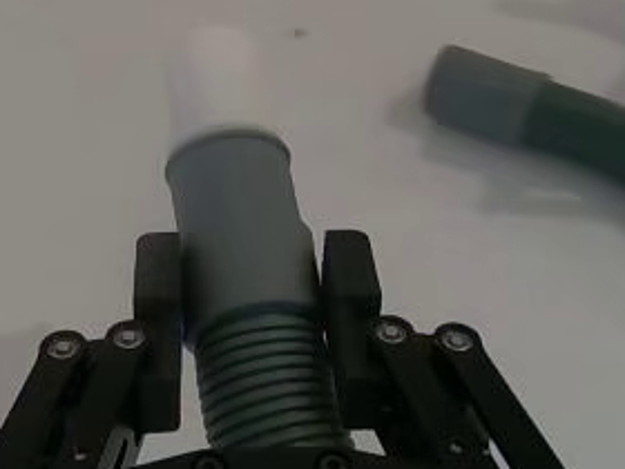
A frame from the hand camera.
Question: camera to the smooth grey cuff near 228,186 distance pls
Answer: 0.170 meters

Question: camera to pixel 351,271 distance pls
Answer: 0.162 meters

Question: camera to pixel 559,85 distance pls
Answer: 0.276 meters

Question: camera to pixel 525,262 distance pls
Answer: 0.266 meters

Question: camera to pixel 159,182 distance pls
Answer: 0.302 meters

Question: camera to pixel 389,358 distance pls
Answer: 0.147 meters

